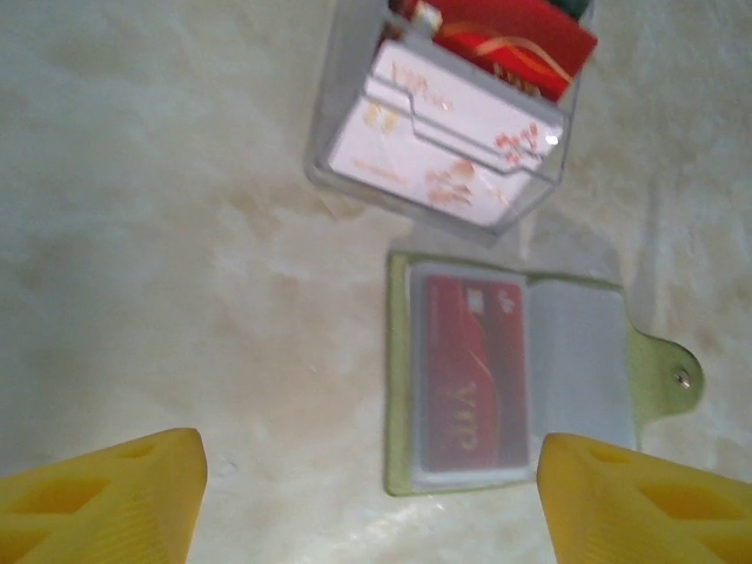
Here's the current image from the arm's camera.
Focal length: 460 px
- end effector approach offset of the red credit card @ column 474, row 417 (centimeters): 9.0
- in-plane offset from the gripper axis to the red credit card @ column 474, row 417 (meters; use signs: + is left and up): (-0.045, -0.071)
